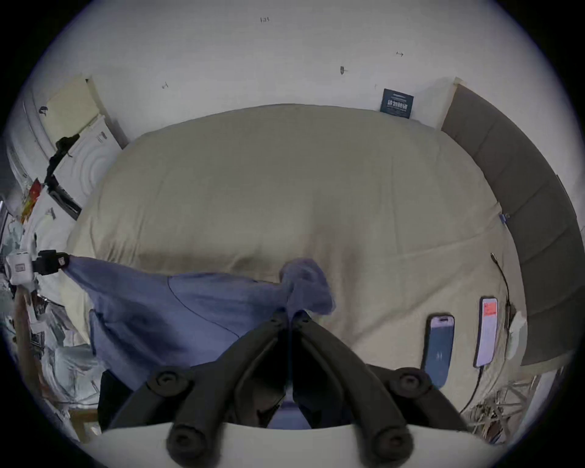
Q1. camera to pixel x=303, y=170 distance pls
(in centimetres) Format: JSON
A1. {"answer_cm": 40.7}

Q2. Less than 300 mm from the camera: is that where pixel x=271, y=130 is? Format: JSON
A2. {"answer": false}

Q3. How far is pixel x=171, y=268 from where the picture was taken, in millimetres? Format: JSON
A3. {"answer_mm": 302}

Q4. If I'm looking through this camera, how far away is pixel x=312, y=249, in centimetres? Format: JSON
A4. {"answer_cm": 30.7}

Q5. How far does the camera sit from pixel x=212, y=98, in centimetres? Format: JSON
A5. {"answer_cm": 70.0}

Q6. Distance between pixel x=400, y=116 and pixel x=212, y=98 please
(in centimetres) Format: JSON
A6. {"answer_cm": 103.3}

